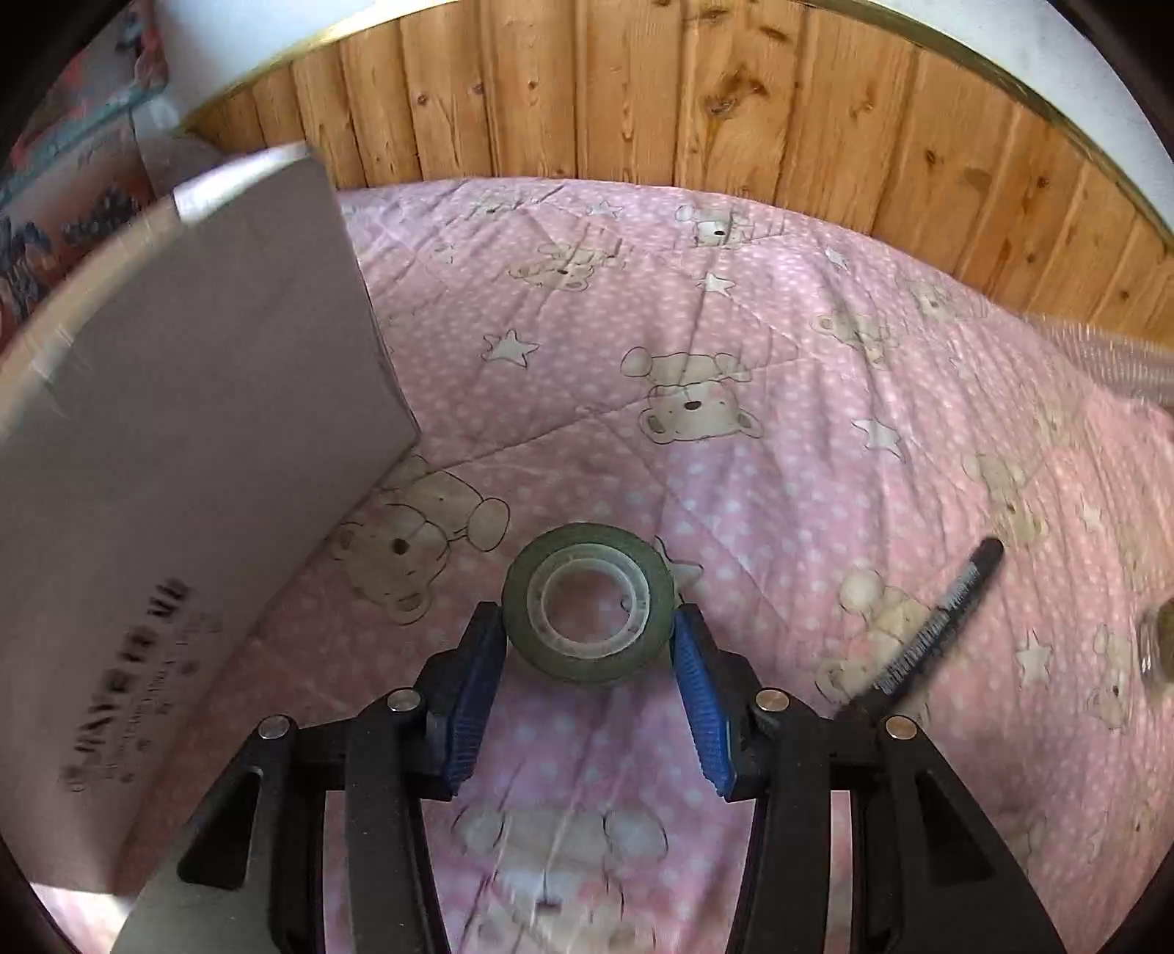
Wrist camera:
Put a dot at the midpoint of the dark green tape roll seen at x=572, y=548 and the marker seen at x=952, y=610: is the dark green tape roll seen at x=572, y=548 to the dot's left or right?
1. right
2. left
2
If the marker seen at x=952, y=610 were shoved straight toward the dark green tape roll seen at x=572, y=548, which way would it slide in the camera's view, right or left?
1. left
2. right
1
